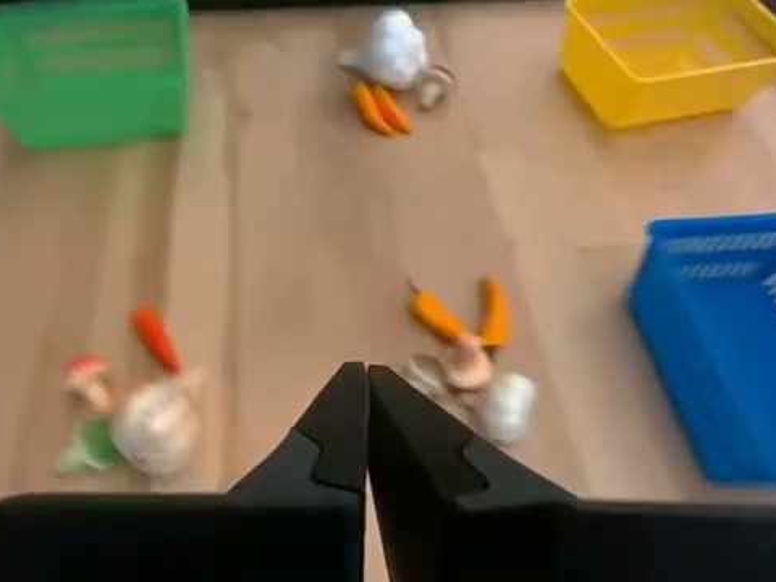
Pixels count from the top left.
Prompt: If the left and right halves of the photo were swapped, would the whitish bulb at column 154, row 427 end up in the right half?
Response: yes

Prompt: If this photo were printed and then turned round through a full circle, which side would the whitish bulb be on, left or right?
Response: left

